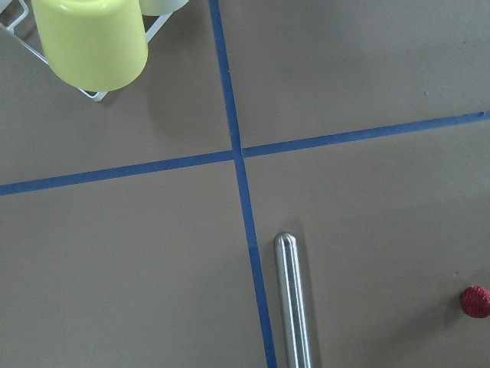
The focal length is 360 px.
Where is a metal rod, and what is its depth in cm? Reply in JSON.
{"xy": [295, 323], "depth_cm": 34.5}
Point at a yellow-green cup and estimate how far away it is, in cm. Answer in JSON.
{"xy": [93, 38], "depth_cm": 22.6}
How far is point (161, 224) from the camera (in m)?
0.35
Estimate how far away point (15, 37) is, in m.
0.34
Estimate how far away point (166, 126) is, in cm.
35.1
